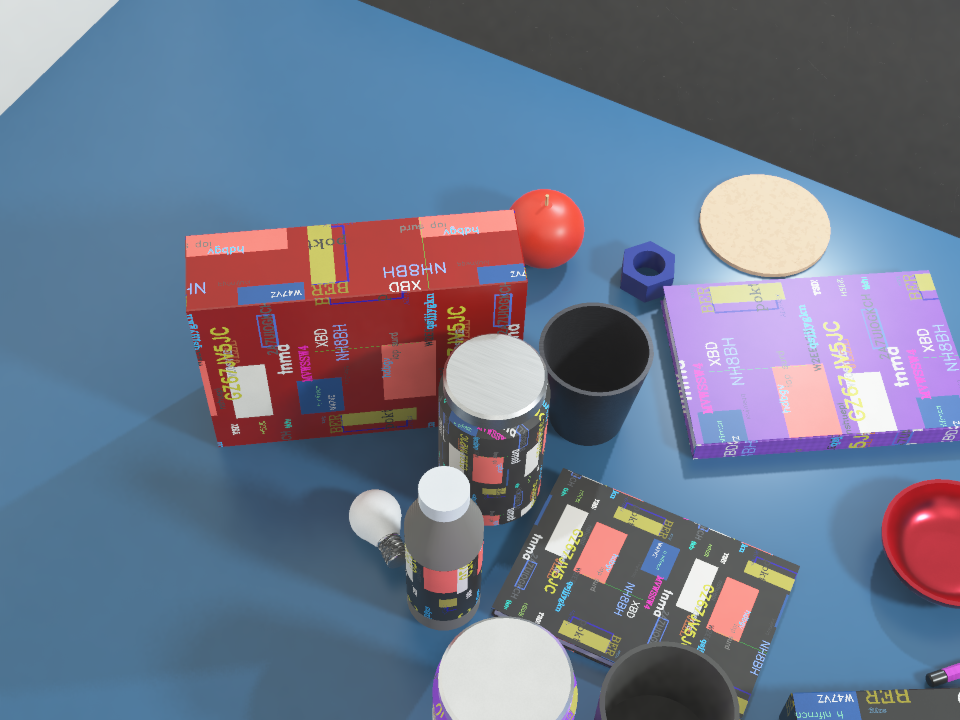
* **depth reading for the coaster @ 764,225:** 1.133 metres
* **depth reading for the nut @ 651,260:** 1.103 metres
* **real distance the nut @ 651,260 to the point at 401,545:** 0.313 metres
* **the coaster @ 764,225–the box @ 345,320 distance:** 0.391 metres
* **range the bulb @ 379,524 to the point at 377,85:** 0.436 metres
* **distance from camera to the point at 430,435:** 1.020 metres
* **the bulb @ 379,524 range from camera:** 0.945 metres
